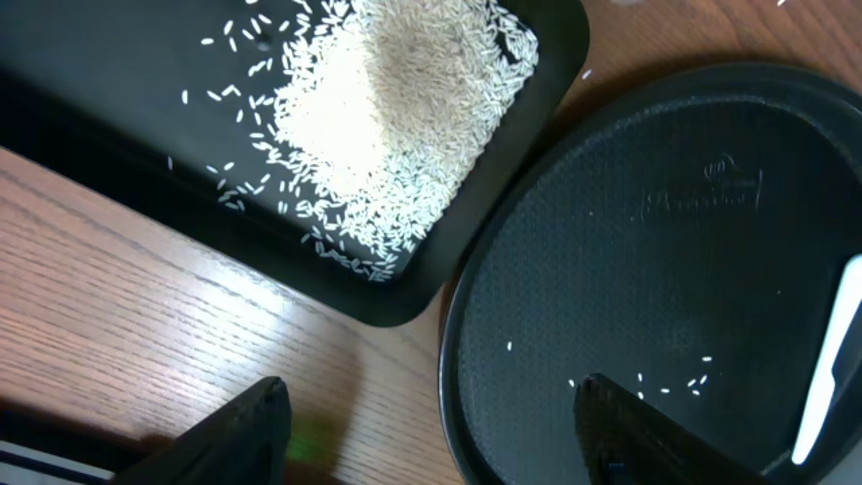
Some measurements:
In the direction the gripper is pointing, how far off is the black rectangular tray at pixel 103,59? Round it.
=> 15 centimeters in the pointing direction.
left/right + up/down from the gripper's centerline to the black rectangular tray at pixel 103,59
Round it.
=> That's 16 centimeters left and 6 centimeters up.
